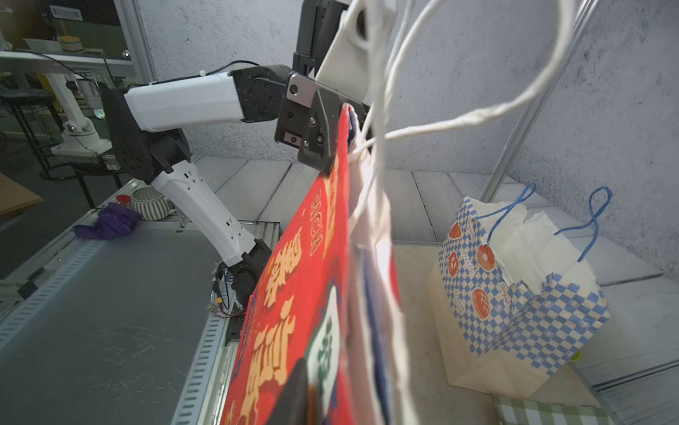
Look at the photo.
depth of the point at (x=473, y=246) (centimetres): 44.7
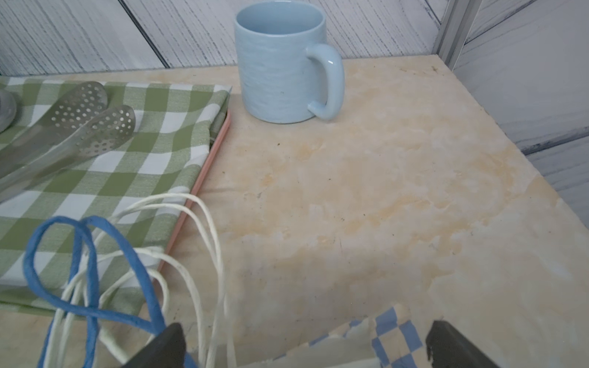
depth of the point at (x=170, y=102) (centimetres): 25.6
